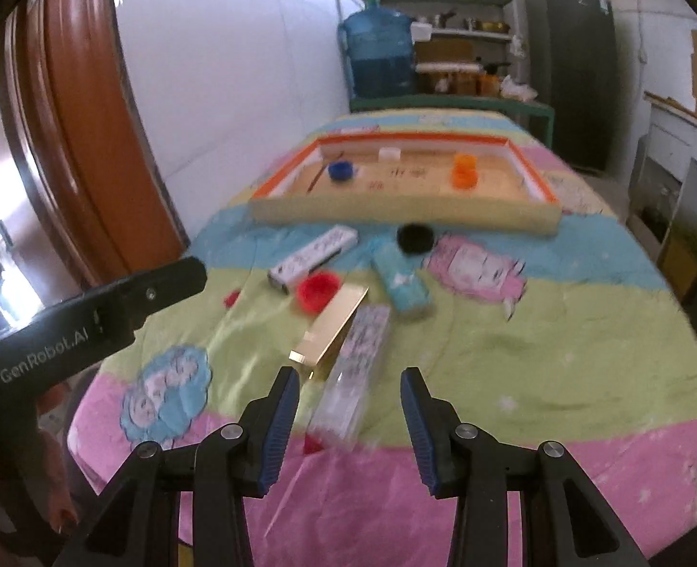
What's the depth of the blue cap seen at [341, 169] in this frame in millimetres? Return JSON. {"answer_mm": 348}
What's the depth of the red cap seen at [315, 290] in this frame in millimetres? Return JSON. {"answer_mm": 207}
What's the depth of the black cap seen at [414, 237] in this frame in millimetres? Return JSON. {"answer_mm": 228}
What's the depth of the light-blue box seen at [401, 275] in this frame in millimetres? Return JSON. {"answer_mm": 195}
What's the depth of the white box seen at [313, 257] in this frame in millimetres? Return JSON. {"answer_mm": 226}
What's the depth of the shallow tray seen at [407, 212] in this frame in millimetres? Return JSON. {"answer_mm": 249}
